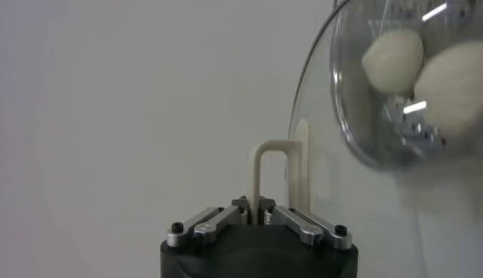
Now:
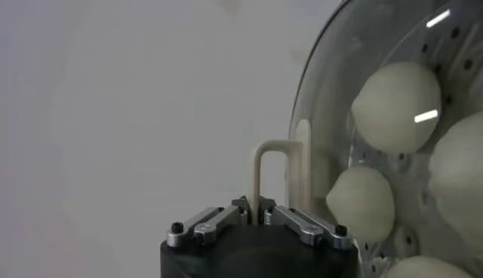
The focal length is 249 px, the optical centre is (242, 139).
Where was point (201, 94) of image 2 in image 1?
[233, 30]
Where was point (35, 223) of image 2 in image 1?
[98, 143]
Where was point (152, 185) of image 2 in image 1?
[195, 108]
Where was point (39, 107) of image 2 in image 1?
[92, 48]
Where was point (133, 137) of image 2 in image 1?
[176, 69]
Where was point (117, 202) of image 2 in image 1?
[166, 124]
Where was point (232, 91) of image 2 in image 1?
[262, 25]
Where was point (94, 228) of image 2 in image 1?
[148, 145]
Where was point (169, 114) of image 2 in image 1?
[206, 48]
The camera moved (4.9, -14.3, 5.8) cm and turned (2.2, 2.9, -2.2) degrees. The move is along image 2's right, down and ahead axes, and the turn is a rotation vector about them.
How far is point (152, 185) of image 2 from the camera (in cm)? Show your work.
Same point in image 1: (195, 108)
Lens distortion: small
Corrected for the turn = (195, 108) rotated by (-2.2, -2.9, 2.2) degrees = (183, 115)
Parallax in y = 115 - 185 = -70 px
Pixels from centre = 115 - 139 = -24 px
Depth = (focal length * move down - pixels from centre * move ahead) / parallax = (249 * (-14.3) - (-24) * 5.8) / (-70) = (-3560.7 - (-139.2)) / (-70) = -3421.5 / (-70) = 48.9 cm
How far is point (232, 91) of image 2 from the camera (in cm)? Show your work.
Same point in image 1: (262, 25)
Lens distortion: small
Corrected for the turn = (262, 25) rotated by (-2.2, -2.9, 2.2) degrees = (253, 37)
Parallax in y = 37 - 91 = -54 px
Pixels from centre = 37 - 139 = -102 px
Depth = (focal length * move down - pixels from centre * move ahead) / parallax = (249 * (-14.3) - (-102) * 5.8) / (-54) = (-3560.7 - (-591.6)) / (-54) = -2969.1 / (-54) = 55.0 cm
